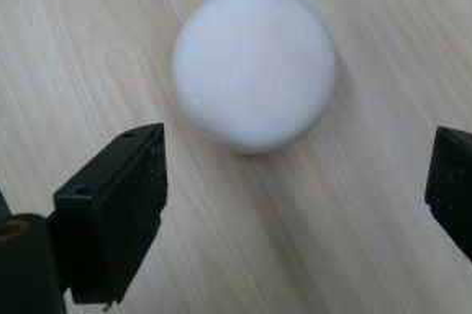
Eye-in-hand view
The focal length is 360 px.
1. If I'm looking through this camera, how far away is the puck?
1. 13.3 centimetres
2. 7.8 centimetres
1. 13.3 centimetres
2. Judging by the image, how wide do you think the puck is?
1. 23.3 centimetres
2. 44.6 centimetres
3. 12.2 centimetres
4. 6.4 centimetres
4. 6.4 centimetres
